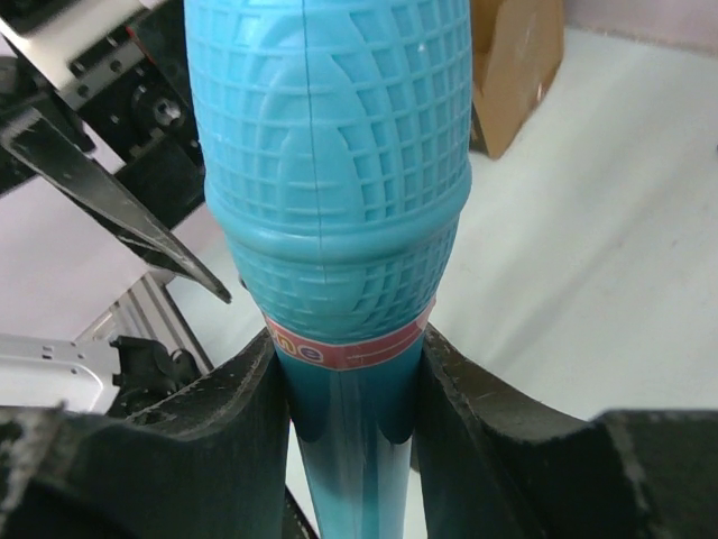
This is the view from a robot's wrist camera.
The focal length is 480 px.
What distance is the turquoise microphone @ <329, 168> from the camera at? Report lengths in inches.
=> 2.5
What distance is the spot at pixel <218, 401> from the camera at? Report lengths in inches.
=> 3.2
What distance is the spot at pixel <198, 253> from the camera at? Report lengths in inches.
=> 32.7
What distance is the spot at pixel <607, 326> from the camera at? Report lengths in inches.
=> 18.3
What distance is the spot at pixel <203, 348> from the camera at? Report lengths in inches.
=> 26.3
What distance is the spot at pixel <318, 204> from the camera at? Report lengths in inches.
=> 2.6
